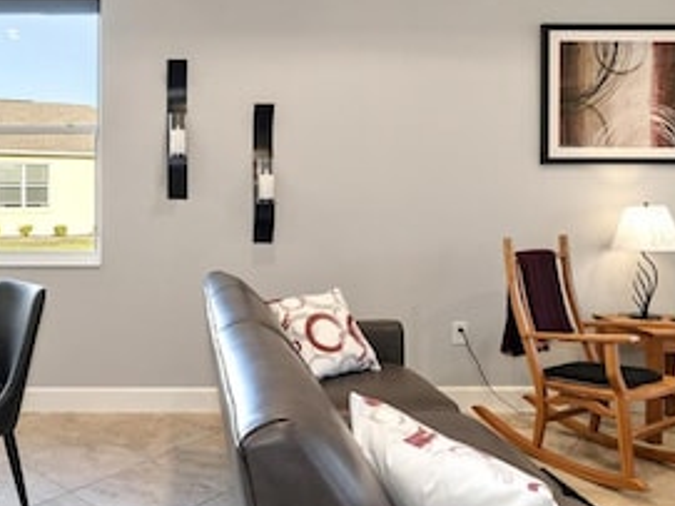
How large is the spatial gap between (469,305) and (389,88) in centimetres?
124

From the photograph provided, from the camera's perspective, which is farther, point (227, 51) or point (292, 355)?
point (227, 51)

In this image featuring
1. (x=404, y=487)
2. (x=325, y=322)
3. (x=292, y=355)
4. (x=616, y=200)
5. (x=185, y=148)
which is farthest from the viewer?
(x=616, y=200)

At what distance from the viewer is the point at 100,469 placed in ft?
8.55

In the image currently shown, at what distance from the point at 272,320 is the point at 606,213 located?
2374 millimetres

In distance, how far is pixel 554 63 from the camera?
3.67 m

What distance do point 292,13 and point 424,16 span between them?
2.32ft

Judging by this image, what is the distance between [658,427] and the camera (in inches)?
127

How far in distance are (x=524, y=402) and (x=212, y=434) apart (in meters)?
1.73

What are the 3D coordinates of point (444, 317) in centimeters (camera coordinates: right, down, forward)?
(52, 33, 370)

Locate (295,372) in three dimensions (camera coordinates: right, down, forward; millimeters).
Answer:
(-103, 244, 1355)

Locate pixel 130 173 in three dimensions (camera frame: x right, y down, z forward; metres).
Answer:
(-1.11, -0.43, 3.19)

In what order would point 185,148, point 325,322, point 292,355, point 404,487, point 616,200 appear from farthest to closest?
point 616,200, point 185,148, point 325,322, point 292,355, point 404,487

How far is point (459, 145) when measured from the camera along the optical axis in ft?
11.9

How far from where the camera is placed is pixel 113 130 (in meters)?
3.15

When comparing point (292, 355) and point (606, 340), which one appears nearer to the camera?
point (292, 355)

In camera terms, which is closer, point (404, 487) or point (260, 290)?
point (404, 487)

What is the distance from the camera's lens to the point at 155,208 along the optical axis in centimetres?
325

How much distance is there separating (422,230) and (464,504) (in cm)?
251

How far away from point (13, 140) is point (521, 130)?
2770 millimetres

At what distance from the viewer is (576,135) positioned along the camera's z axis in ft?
12.3

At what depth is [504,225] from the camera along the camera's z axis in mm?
3733

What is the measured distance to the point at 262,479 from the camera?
978 mm
